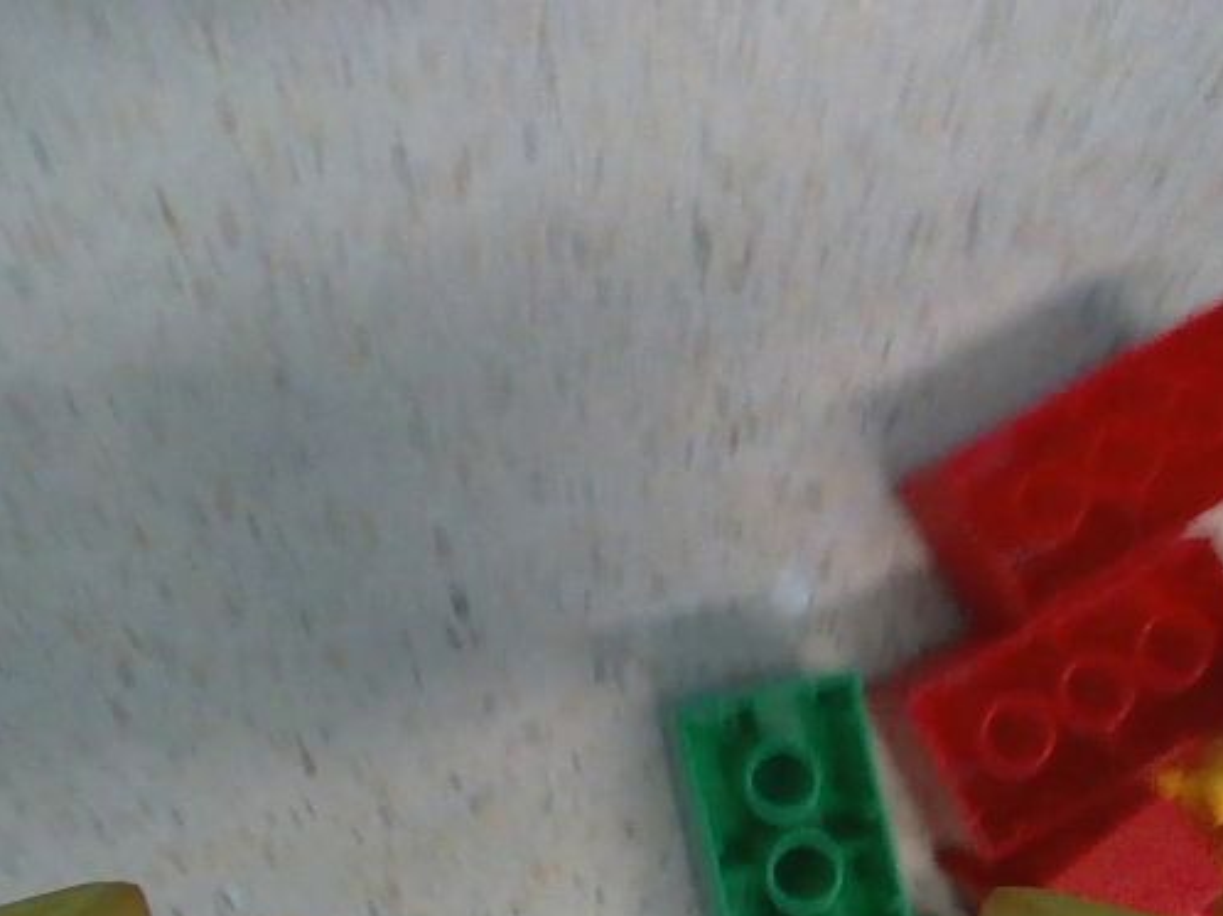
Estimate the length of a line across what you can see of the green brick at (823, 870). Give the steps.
Real size ≈ 3.3 cm
Edges: (706, 897), (893, 855)
Apparent size = sqrt((893 - 706)^2 + (897 - 855)^2) = 192 px
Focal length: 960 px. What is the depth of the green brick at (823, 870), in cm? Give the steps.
Distance from the camera = focal length * real size / apparent size = 960 * 3.3 / 192 = 16.5 cm
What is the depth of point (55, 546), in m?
0.180
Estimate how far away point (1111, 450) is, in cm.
16.8
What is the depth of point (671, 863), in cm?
18.2
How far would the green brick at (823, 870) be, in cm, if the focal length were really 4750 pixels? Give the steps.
Distance from the camera = focal length * real size / apparent size = 4750 * 3.3 / 192 = 81.6 cm
